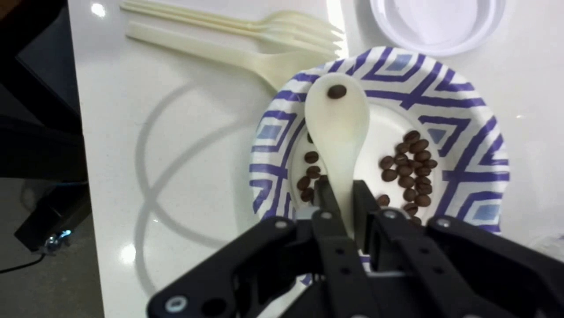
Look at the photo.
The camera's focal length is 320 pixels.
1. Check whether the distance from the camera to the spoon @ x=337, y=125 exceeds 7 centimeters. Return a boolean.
True
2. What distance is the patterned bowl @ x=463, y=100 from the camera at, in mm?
The patterned bowl @ x=463, y=100 sits about 188 millimeters away.
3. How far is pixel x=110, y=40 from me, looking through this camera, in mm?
About 217 millimeters from the camera.
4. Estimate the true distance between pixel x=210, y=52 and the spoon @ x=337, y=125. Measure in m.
About 0.107 meters.
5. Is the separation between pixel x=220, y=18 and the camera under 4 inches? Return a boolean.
False
